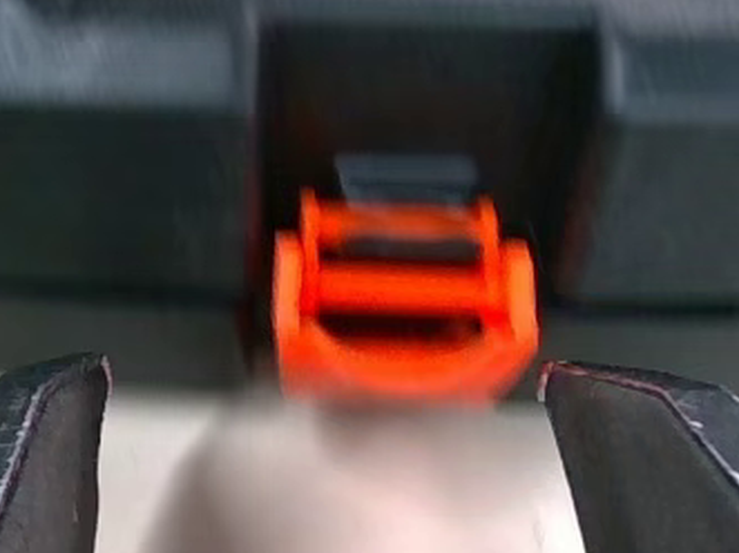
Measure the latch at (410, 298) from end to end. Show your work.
Real span ≈ 2.8 cm
Endpoints: (273, 293), (537, 303)
Apparent span = √((537 - 273)² + (303 - 293)²) = 264 px
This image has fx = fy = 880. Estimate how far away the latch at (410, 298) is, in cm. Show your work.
Distance from the camera = focal length · real span / apparent span = 880 · 2.8 / 264 = 9.3 cm
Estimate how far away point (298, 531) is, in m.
0.121
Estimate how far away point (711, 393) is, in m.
0.082
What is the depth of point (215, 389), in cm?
12.2
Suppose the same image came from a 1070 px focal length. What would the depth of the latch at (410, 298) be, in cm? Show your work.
Distance from the camera = focal length · real span / apparent span = 1070 · 2.8 / 264 = 11.3 cm
